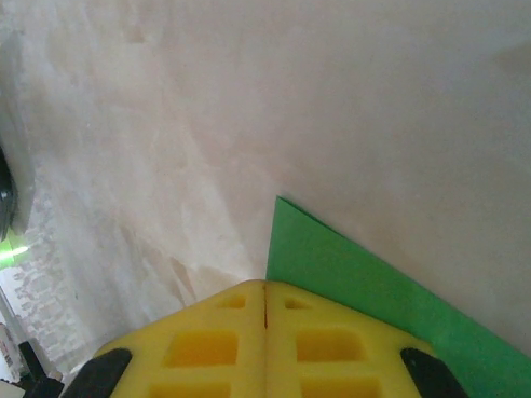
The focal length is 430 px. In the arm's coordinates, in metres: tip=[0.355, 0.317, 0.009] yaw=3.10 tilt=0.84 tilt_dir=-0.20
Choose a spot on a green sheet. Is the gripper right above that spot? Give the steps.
Green sheet: pixel (312, 258)
Spot straight below the gripper: (274, 299)
Offset right in the image ≈ 0.011 m
Offset up in the image ≈ 0.016 m
Image right, in the arm's axes = (cos(yaw), sin(yaw)) = (cos(3.10), sin(3.10)) = (-0.999, 0.042)
Image up, in the arm's axes = (-sin(yaw), cos(yaw)) = (-0.042, -0.999)
Move = offset right × image right + offset up × image up = 0.011 × (-0.999, 0.042) + 0.016 × (-0.042, -0.999) = (-0.012, -0.016) m
New position = tip + move = (0.355, 0.317) + (-0.012, -0.016) = (0.343, 0.301) m
Length of the move = √((-0.012)² + (-0.016)²) = 0.02000 m
Lined up (within 0.02 m)? 0.02000 ≥ 0.02, so no
